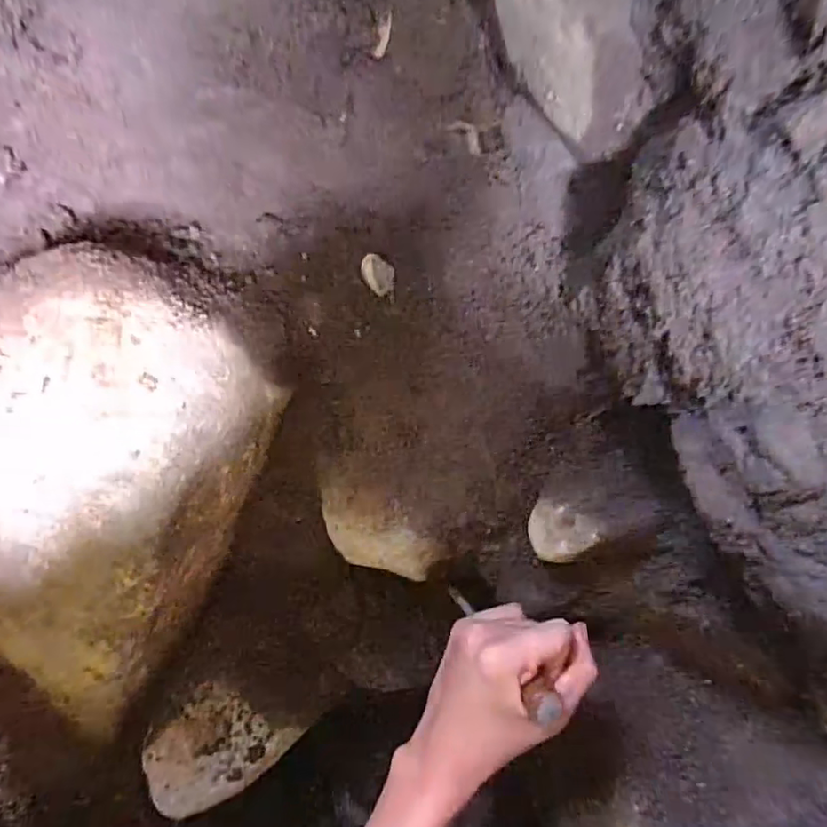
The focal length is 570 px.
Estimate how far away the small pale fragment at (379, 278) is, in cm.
43.5
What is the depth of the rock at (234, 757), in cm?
44.7
